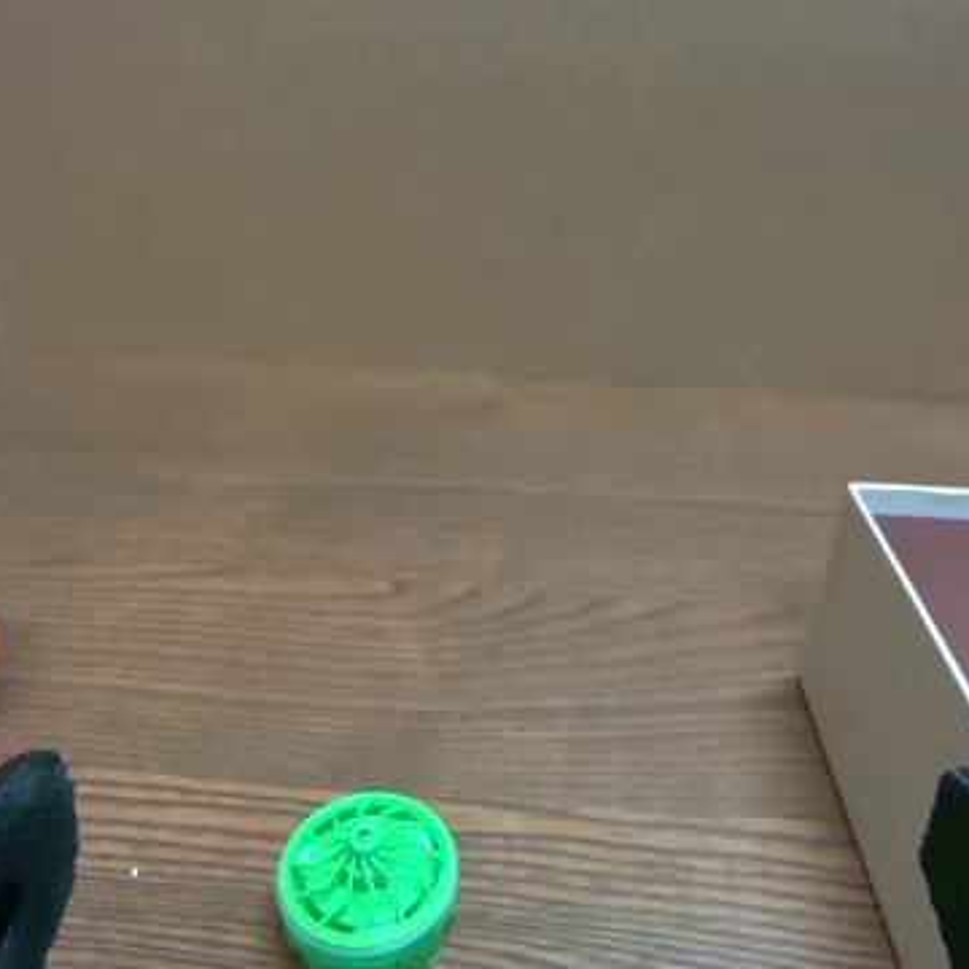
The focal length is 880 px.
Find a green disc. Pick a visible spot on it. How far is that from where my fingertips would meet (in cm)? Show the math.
Where the fingertips would meet: pixel (500, 796), depth ≈ 9.5 cm
Green disc: pixel (370, 873), depth ≈ 24.2 cm
Forward = object depth − fingertip depth = 24.2 − 9.5 = 14.7 cm
Right of the fingertips ≈ -3.8 cm
Down from the fingertips ≈ 7.4 cm
Straight-line distance = √(forward² + right² + down²) = √(14.7² + (-3.8)² + 7.4²) = 16.9 cm
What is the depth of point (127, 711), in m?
0.326
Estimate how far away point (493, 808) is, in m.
0.293
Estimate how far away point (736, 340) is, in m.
0.587
